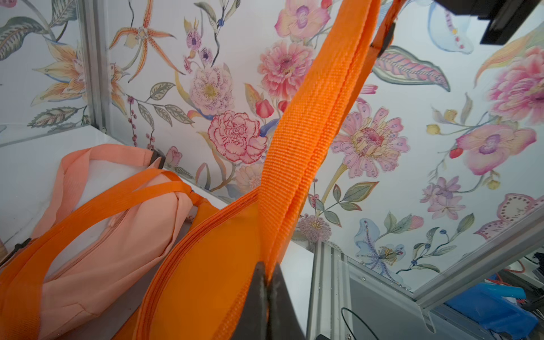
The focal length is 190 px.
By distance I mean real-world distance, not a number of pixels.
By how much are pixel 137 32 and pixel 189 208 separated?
1.345ft

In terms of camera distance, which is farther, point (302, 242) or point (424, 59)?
point (302, 242)

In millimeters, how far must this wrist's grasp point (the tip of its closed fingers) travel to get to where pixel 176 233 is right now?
287

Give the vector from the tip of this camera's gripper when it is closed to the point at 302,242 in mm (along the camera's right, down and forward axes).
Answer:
(95, 153, 449)

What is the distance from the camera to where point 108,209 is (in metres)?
0.330

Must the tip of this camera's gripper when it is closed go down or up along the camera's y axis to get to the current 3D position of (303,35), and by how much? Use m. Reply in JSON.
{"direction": "up", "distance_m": 0.278}

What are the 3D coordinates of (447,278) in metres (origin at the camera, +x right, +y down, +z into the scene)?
(0.423, 0.251, 0.452)

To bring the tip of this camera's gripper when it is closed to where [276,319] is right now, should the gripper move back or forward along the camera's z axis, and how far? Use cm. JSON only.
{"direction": "back", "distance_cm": 3.3}

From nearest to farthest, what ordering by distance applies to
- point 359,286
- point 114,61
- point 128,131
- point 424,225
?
1. point 424,225
2. point 359,286
3. point 114,61
4. point 128,131

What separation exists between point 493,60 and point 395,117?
0.481 feet

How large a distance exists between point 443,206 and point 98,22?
2.901 feet

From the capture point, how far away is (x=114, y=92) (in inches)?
21.36

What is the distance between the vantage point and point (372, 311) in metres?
0.428

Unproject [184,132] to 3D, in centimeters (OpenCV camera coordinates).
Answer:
(-23.3, -8.6, 52.3)

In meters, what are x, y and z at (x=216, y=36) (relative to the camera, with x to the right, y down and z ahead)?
(-0.111, -0.256, 0.403)

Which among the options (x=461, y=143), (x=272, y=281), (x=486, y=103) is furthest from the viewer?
(x=461, y=143)

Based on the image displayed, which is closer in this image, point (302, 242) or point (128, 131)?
point (302, 242)

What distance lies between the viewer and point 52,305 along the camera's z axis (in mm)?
205

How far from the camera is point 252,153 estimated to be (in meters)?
0.485

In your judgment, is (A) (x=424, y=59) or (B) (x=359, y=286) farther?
(B) (x=359, y=286)

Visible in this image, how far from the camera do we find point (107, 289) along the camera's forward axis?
0.759ft

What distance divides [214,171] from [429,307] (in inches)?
25.52

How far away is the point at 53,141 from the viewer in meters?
0.449

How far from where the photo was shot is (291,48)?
1.214ft

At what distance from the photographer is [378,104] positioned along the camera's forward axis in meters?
0.371

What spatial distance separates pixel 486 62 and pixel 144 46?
679mm

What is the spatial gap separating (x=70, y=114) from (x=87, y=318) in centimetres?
54.7
